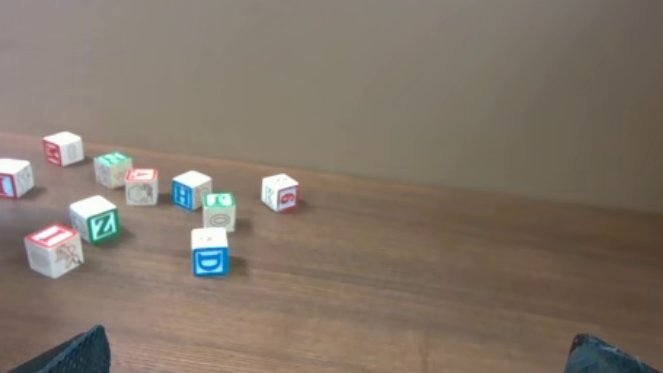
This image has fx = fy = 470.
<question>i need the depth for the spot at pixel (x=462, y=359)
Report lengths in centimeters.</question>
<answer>34.5 cm.</answer>
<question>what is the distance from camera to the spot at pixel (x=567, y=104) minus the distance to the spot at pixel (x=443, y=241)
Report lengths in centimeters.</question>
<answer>7.8 cm.</answer>
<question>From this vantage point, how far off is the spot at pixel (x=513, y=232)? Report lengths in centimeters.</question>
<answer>52.2 cm.</answer>
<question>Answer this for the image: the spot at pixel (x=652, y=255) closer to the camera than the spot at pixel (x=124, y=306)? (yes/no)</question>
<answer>No.</answer>
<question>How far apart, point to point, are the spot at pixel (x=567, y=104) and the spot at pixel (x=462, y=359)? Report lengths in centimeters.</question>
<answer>37.3 cm.</answer>
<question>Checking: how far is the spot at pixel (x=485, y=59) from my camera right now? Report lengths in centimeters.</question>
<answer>55.4 cm.</answer>
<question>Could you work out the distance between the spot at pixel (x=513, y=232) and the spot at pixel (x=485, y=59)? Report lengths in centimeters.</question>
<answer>20.5 cm.</answer>
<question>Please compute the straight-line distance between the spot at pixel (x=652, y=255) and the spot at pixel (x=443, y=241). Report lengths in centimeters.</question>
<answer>23.2 cm.</answer>
